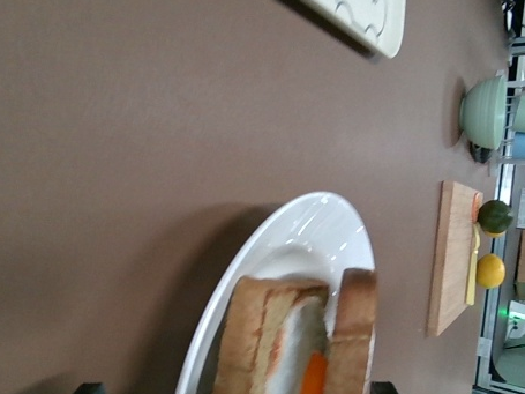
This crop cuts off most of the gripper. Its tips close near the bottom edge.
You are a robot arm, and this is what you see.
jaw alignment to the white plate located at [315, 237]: Right by 4.0 cm and up by 4.3 cm.
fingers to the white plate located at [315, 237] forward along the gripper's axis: 11.4 cm.
